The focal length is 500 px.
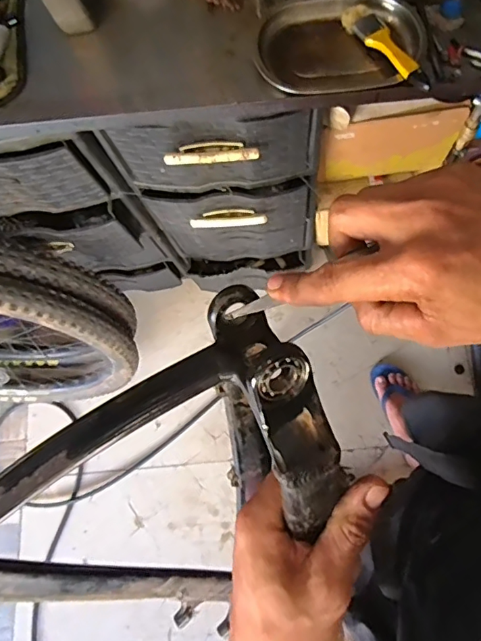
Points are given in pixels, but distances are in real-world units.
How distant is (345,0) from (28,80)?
1.463ft

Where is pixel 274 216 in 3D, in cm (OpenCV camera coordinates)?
(6.7, -20.4, 94.2)

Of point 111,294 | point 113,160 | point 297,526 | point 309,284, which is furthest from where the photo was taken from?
point 111,294

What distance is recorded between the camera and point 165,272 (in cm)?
135.1

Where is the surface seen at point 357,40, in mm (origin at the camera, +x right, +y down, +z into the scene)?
(158, -377, 617)

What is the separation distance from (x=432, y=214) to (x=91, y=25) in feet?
2.04

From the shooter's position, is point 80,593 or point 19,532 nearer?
point 80,593

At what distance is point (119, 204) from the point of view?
3.044ft

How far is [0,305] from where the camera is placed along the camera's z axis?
2.846ft

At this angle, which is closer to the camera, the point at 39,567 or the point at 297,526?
the point at 297,526

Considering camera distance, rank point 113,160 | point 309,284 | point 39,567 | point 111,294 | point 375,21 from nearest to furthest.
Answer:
1. point 309,284
2. point 39,567
3. point 375,21
4. point 113,160
5. point 111,294

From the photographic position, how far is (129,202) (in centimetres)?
93.7

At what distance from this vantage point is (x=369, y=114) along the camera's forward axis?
0.73 meters

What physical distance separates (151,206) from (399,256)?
2.508 feet

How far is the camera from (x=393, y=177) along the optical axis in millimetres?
1014

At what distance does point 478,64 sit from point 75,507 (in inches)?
52.35

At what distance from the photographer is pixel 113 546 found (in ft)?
4.52

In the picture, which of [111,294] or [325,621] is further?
[111,294]

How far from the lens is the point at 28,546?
141.4cm

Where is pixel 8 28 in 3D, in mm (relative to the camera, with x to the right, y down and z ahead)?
(-316, -402, 661)

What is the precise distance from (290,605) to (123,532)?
1.19 metres

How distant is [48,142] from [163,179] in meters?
0.21

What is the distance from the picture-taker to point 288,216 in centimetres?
95.2
